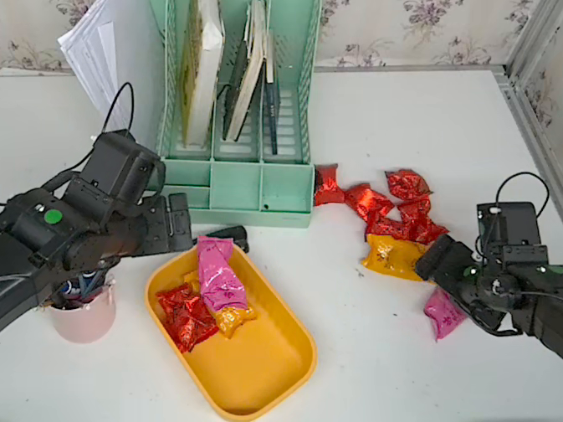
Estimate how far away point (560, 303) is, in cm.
58.1
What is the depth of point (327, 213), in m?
1.012
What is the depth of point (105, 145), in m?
0.587
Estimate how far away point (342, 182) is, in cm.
105.5
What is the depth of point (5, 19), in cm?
117.3
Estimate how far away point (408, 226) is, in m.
0.967
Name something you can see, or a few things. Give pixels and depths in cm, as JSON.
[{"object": "dark notebooks in organizer", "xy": [253, 68], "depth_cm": 97.8}, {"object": "pink metal pen cup", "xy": [84, 320], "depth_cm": 88.3}, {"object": "white book in organizer", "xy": [206, 31], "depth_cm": 90.9}]
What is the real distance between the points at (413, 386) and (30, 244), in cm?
61.0
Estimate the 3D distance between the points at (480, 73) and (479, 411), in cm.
68.6
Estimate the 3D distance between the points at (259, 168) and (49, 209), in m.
0.495
